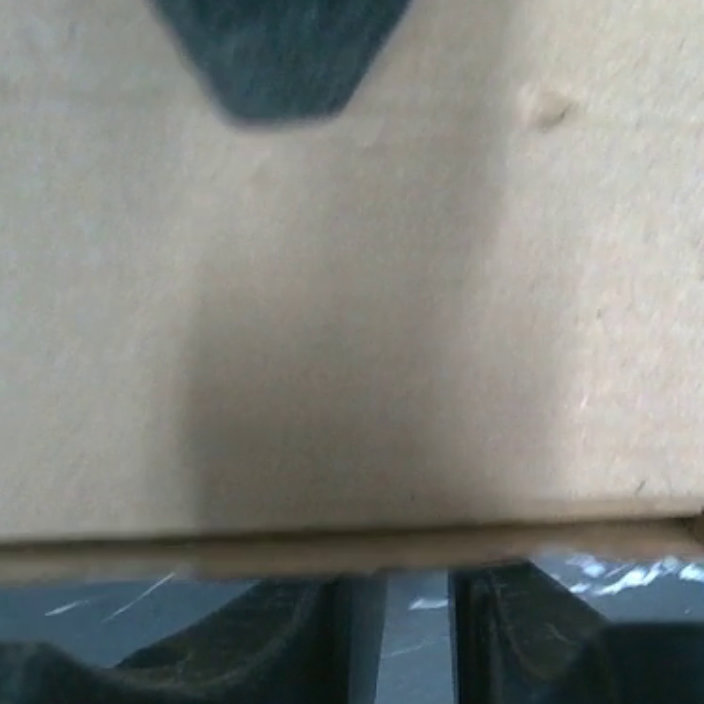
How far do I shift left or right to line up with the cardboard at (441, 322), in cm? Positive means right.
0.6

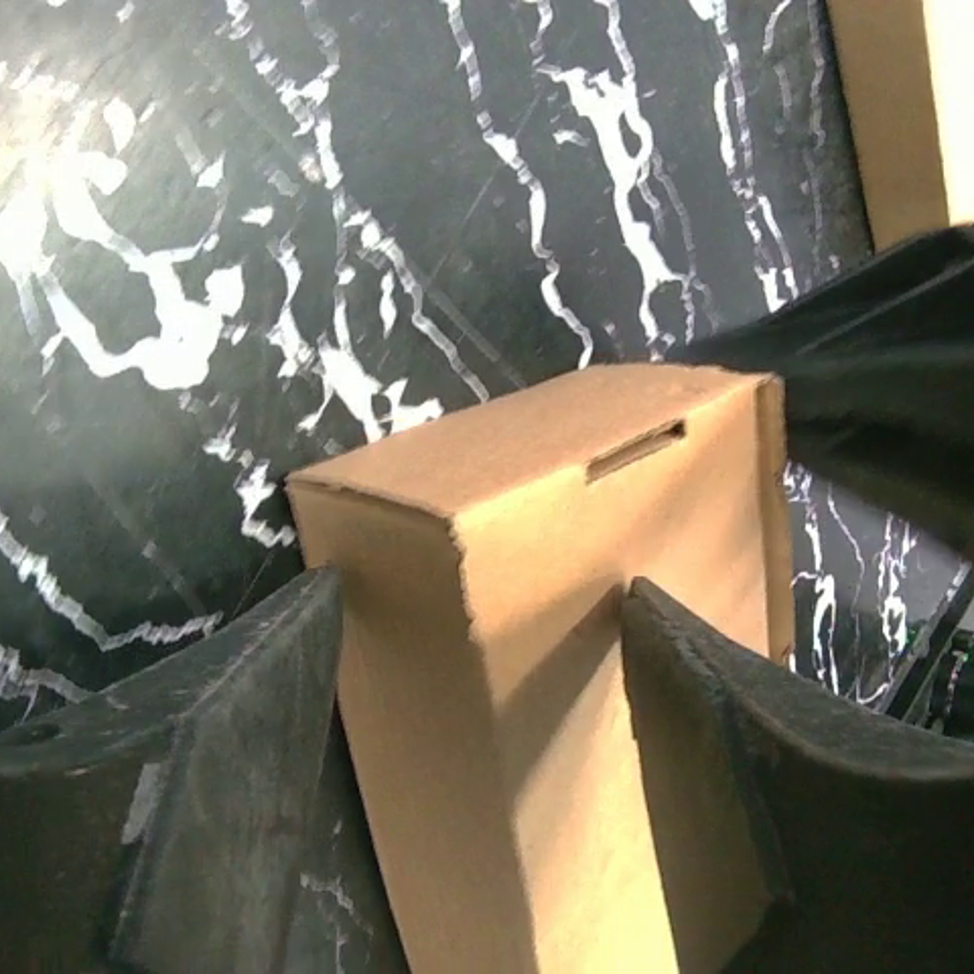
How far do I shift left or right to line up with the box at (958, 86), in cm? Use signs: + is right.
16.9

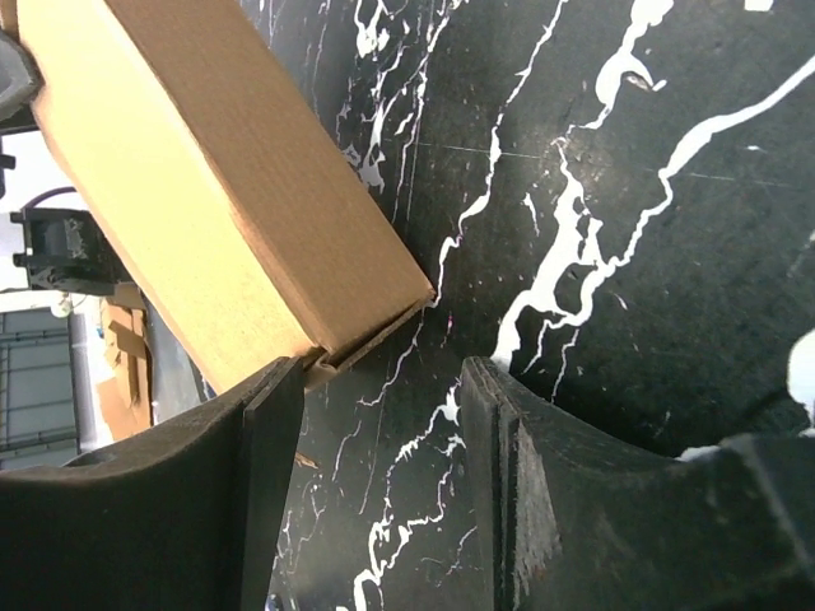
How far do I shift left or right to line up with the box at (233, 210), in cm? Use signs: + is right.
-4.3

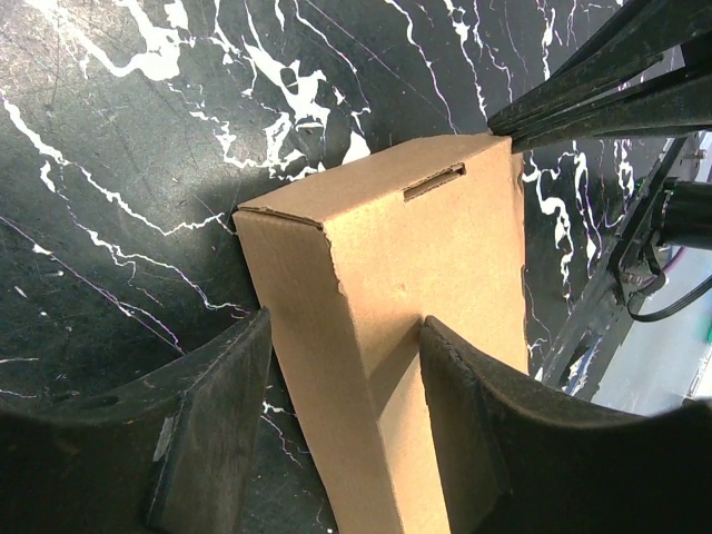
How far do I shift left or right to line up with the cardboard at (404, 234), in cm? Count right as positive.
1.9

